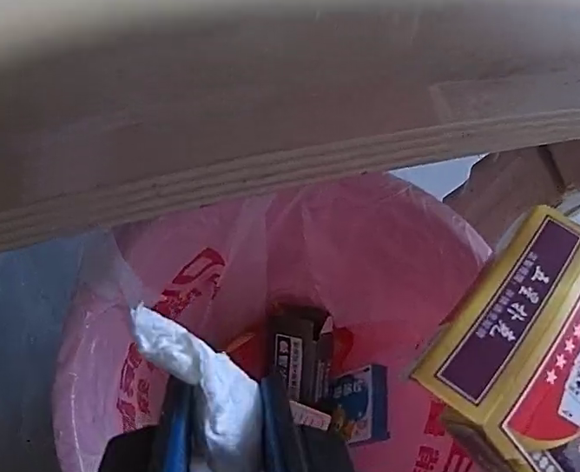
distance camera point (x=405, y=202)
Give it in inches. 11.7 inches.
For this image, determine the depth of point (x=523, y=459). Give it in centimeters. 9.4 centimeters.
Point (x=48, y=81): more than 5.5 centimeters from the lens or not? Yes.
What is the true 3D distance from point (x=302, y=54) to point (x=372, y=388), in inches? 13.9 inches.
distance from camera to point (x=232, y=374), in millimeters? 109 millimeters.
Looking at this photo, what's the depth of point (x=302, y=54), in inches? 3.8 inches.
